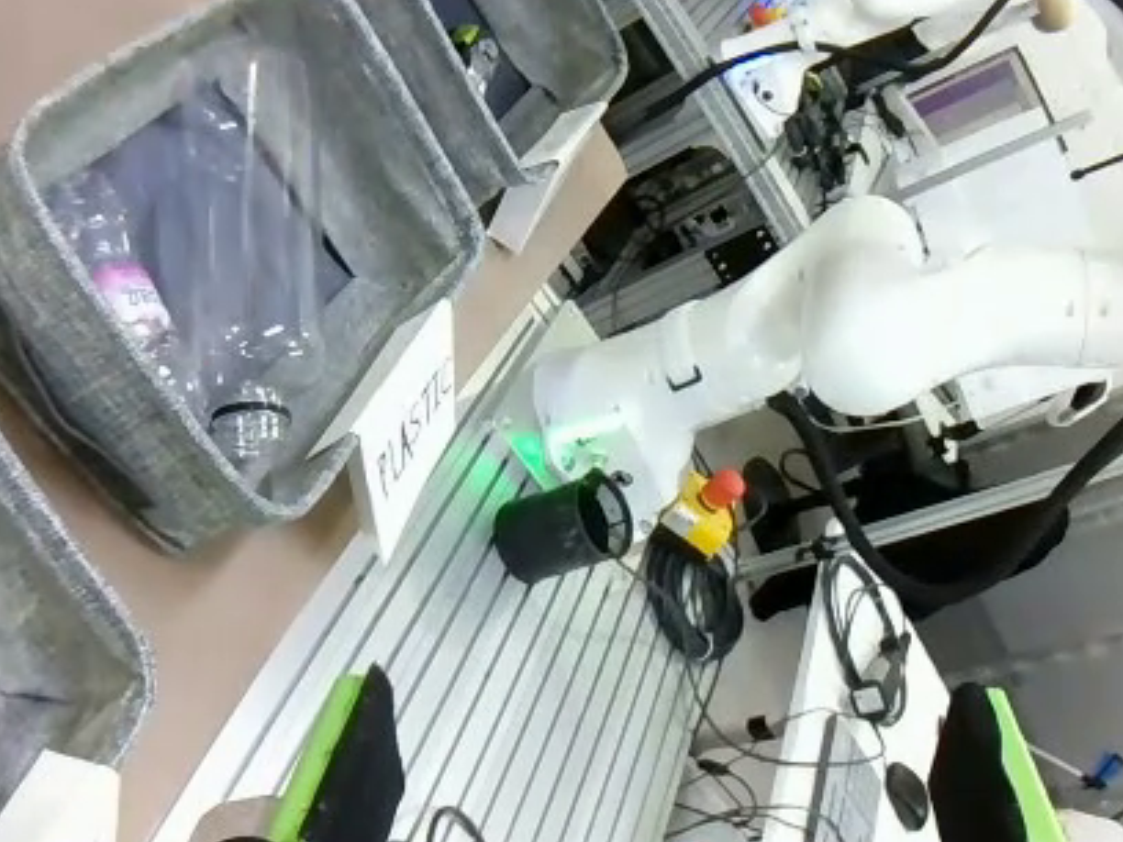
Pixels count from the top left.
<question>How much is the width of the black can?</question>
<answer>Edge to edge, the black can spans 7.5 cm.</answer>
<question>i need the depth for the black can</question>
<answer>Looking through the camera, the black can is about 89.8 cm away.</answer>
<question>How long is the black can please?</question>
<answer>Physically, the black can is about 12.5 cm in length.</answer>
